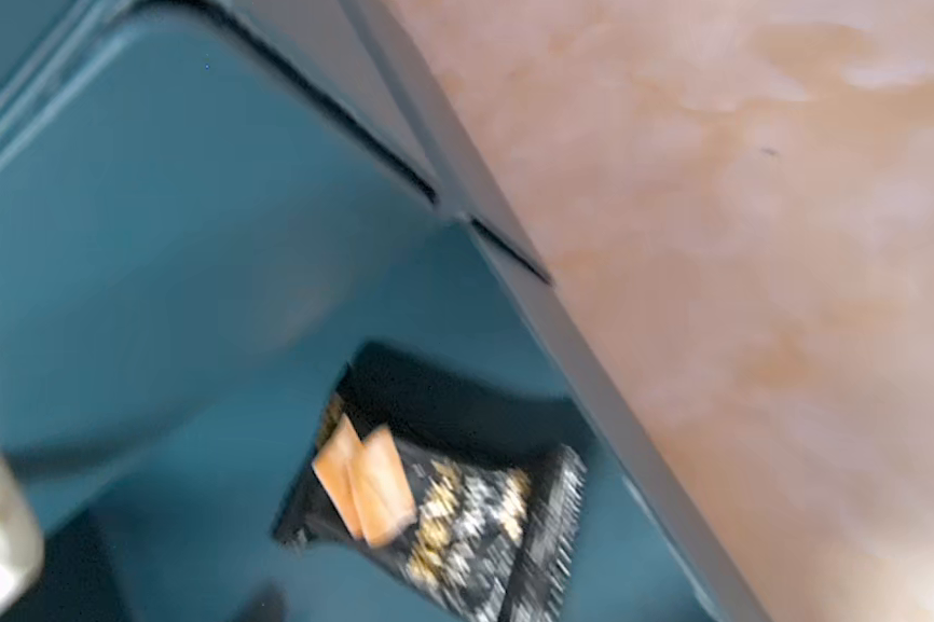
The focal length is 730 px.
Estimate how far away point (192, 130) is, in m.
0.090
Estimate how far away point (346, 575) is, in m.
0.221
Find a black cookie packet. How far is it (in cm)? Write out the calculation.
Position in the image: (494, 464)
Edge pixels: (413, 588), (497, 391)
Size in the image = sqrt((497 - 413)**2 + (588 - 391)**2) = 214 px
Real size ~ 5.6 cm
Depth = focal length * real size / size in the image = 730 * 5.6 / 214 = 19.1 cm
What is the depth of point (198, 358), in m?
0.137
